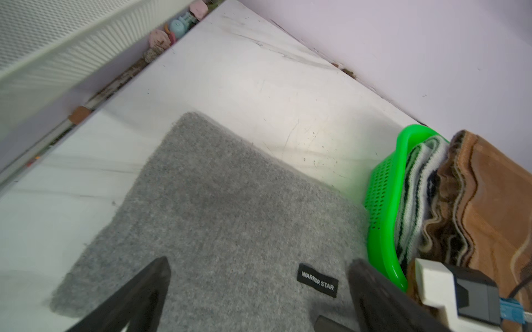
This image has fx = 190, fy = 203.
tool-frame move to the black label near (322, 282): right by 3 in, down by 5 in, forward by 3 in
